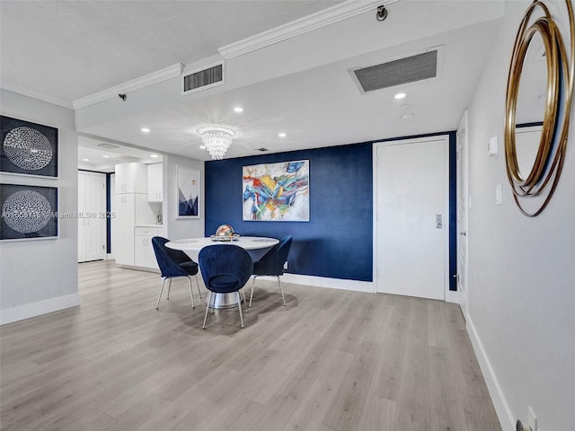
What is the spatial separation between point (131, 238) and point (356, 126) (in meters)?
5.08

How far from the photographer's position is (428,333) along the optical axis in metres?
2.65

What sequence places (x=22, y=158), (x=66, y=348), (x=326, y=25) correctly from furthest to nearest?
(x=22, y=158)
(x=66, y=348)
(x=326, y=25)

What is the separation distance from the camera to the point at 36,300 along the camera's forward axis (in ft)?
10.3

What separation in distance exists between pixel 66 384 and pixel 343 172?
3.87 metres

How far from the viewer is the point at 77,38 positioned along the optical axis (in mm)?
2141

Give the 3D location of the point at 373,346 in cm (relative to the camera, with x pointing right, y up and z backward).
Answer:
(75, -114, -239)

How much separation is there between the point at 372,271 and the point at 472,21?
3172mm

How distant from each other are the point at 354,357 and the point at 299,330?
67 centimetres

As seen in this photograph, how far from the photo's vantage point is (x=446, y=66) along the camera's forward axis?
6.63 feet

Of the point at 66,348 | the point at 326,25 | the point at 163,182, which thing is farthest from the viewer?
the point at 163,182

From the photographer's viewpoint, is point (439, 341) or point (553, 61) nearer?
point (553, 61)

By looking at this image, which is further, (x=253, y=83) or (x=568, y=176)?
(x=253, y=83)

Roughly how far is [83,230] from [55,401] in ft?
21.0

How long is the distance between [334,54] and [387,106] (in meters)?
1.09

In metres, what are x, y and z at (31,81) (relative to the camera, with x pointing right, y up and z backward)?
(-2.66, 1.40, -2.85)

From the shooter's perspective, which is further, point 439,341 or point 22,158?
point 22,158

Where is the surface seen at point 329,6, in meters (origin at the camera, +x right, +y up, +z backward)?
(0.28, 1.41, -1.84)

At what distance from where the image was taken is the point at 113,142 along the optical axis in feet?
13.4

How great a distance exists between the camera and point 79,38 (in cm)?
214

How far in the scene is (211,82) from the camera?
243cm

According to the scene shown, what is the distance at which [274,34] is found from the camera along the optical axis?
2.08m

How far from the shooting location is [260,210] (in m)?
5.04
